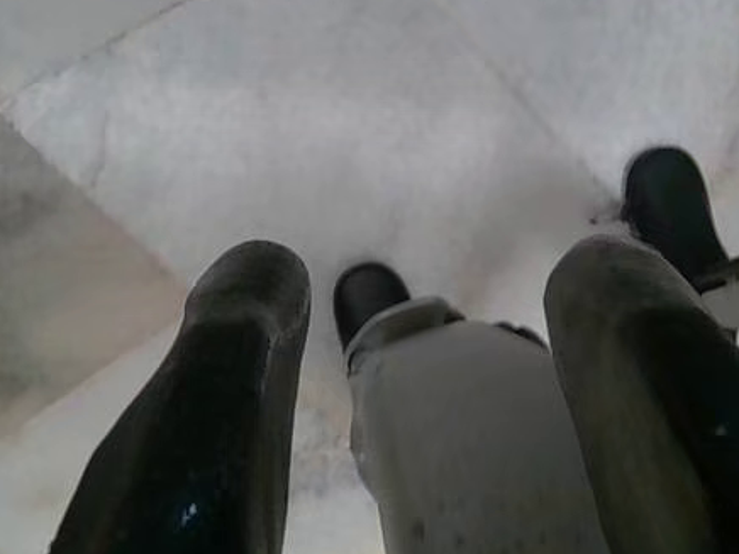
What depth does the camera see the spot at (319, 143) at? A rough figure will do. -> 58 centimeters
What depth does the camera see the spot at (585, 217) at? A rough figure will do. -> 61 centimeters
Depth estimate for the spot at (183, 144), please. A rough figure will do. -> 57 centimeters
